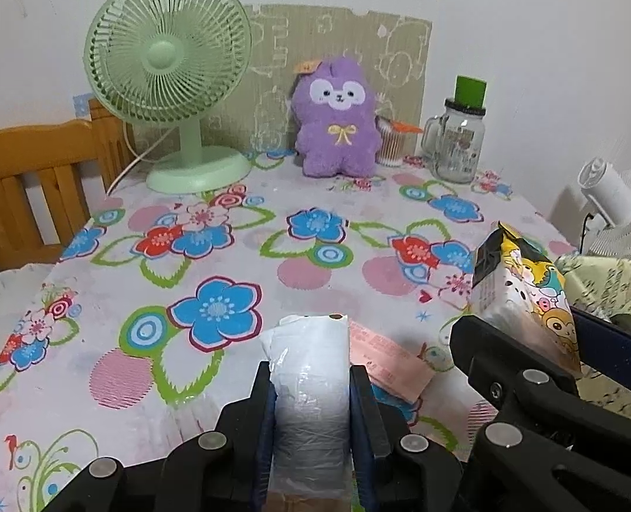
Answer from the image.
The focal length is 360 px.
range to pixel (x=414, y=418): 226 millimeters
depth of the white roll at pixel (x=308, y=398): 98 millimeters
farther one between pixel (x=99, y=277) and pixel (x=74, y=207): pixel (x=74, y=207)
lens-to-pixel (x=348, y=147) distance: 539 millimeters
